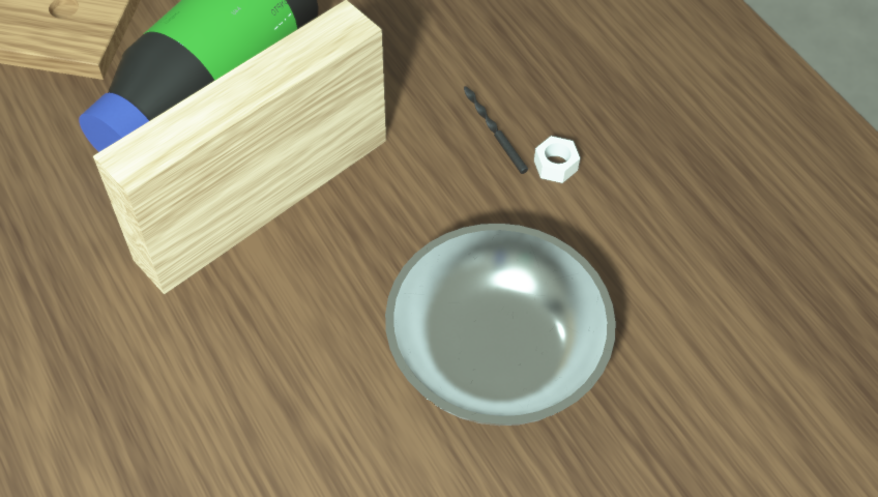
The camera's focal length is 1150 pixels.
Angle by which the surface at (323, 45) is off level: 0°
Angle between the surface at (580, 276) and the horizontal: 69°
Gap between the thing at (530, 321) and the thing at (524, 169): 47 millimeters
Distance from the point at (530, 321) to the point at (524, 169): 72 millimeters
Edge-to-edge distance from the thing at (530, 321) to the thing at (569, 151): 45 millimeters
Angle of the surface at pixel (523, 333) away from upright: 90°
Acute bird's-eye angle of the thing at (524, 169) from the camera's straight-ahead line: 29°
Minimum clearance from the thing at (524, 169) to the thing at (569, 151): 4 millimeters
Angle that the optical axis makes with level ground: 57°
